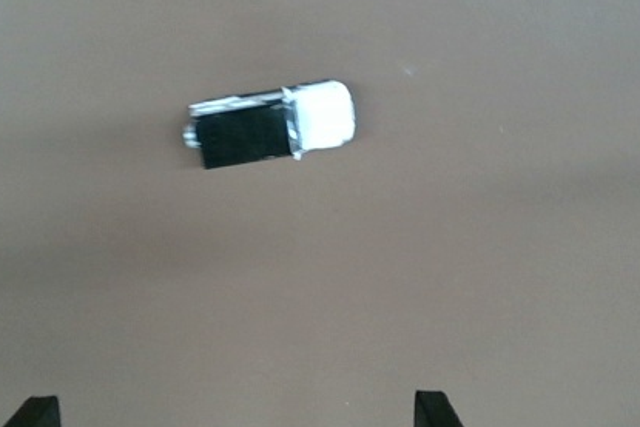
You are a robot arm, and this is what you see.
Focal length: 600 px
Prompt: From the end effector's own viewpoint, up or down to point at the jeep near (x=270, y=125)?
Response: up

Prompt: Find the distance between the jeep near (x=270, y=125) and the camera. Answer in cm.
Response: 47.4 centimeters

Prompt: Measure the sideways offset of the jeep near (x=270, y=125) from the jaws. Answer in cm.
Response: right by 0.3 centimeters

